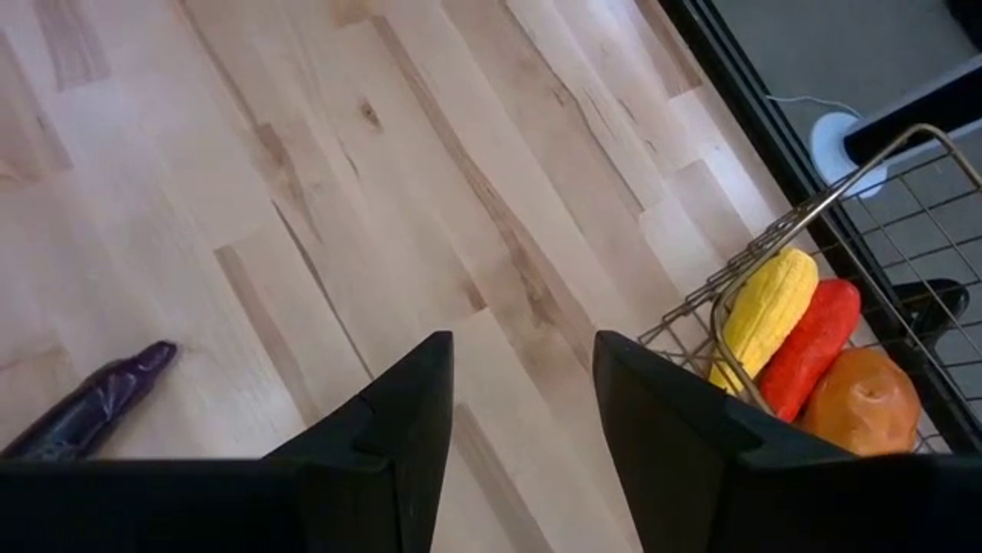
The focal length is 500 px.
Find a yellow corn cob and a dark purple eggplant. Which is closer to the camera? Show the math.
Yellow corn cob: pixel (775, 294), depth: about 34.0 cm
Dark purple eggplant: pixel (66, 435), depth: about 23.6 cm
Compare the depths: 23.6 < 34.0
Closer to the camera: dark purple eggplant
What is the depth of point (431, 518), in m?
0.08
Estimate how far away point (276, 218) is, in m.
0.31
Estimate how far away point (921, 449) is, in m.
0.39
